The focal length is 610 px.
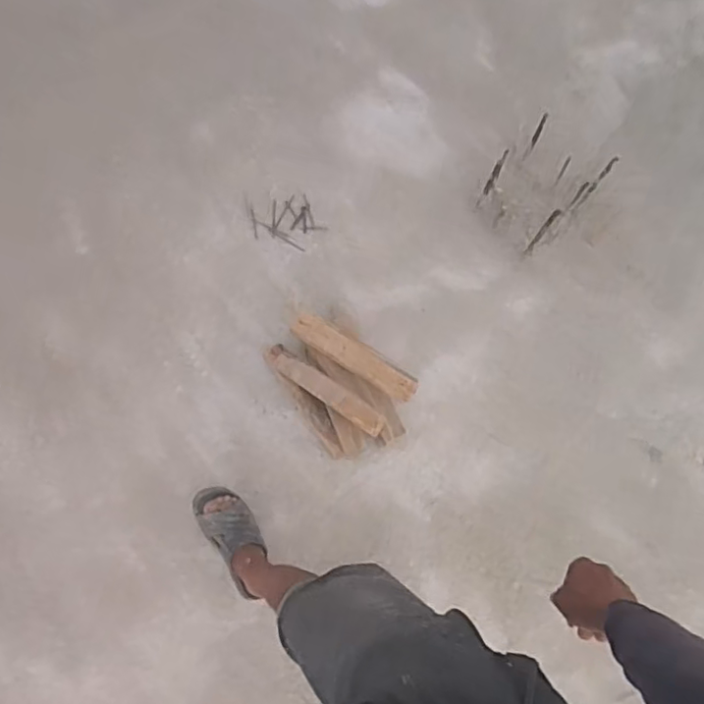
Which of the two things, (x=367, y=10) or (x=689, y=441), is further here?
(x=367, y=10)

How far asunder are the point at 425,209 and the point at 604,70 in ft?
2.045

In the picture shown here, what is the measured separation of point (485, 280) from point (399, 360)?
31.7 centimetres

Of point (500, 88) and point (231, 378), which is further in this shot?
point (500, 88)

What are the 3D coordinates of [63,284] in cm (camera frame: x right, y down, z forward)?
(-78.1, -17.6, 170.1)

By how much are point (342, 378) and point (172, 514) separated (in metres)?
0.559

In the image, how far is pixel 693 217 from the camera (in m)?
1.742

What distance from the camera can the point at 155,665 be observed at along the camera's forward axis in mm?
1405

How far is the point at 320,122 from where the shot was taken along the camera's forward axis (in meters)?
1.852

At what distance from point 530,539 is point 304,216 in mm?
1043

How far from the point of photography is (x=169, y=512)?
60.23 inches

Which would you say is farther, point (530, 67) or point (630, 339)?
point (530, 67)

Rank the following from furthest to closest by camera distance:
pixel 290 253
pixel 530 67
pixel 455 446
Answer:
pixel 530 67, pixel 290 253, pixel 455 446

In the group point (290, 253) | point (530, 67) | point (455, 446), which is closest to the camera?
point (455, 446)

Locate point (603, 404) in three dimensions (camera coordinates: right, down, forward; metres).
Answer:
(0.661, 0.140, 1.587)

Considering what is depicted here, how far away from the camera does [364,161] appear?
5.893ft

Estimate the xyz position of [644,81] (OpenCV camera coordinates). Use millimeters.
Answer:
(851, -774, 1854)

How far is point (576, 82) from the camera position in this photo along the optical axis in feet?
6.398

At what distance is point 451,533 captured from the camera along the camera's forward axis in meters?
1.473

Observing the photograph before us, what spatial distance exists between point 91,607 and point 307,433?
2.250 ft

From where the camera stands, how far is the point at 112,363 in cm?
162.4

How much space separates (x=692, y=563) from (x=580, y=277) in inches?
30.43

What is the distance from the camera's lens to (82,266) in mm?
1700
